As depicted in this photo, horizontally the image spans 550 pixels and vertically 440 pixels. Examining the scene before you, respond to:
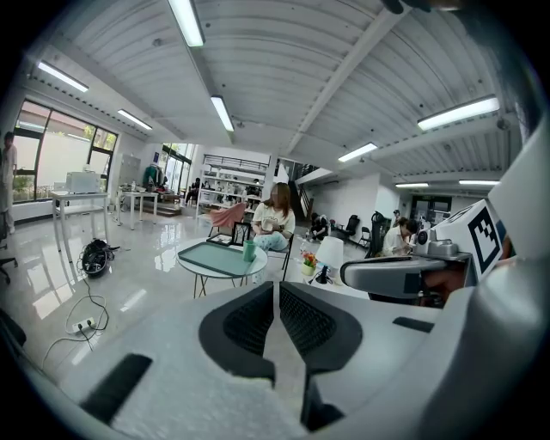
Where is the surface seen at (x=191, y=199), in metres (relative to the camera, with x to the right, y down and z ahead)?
(-3.052, -0.704, 4.264)

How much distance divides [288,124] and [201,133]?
264.5 cm

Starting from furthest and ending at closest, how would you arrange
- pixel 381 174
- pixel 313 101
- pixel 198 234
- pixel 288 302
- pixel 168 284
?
pixel 381 174 → pixel 198 234 → pixel 313 101 → pixel 168 284 → pixel 288 302

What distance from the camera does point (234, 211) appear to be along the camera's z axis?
2.520 m

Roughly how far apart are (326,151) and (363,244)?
333.8 centimetres

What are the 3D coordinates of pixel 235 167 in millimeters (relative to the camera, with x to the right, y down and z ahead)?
(-1163, -1563, 3673)

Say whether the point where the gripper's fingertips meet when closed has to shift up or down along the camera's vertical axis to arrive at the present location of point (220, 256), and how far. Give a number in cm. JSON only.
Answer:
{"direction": "down", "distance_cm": 13.4}

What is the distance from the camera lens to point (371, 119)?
5.561ft

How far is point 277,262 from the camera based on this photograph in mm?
2172

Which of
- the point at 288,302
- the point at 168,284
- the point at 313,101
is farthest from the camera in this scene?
the point at 313,101

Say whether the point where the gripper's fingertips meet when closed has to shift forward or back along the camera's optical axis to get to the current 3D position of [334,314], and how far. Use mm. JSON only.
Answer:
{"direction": "back", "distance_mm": 57}

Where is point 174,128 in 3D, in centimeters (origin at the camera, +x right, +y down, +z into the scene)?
(-287.5, -259.5, 270.5)

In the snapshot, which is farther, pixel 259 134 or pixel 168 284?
pixel 259 134

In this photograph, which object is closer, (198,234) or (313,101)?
(313,101)

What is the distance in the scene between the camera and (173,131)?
2735 mm

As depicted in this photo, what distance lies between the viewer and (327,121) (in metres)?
2.181

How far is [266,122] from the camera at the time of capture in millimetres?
2632

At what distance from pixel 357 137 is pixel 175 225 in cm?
482.3

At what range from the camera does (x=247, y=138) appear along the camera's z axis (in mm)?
3585

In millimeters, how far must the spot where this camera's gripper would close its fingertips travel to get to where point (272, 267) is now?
1994

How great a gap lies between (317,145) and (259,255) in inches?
144.46

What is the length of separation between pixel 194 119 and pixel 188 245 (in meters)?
3.566

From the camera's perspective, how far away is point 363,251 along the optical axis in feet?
12.337

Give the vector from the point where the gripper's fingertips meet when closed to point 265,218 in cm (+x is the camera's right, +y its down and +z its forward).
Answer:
(-10.8, -5.6, 125.6)

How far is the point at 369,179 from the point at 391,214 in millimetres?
1558

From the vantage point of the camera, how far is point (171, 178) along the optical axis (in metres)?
4.145
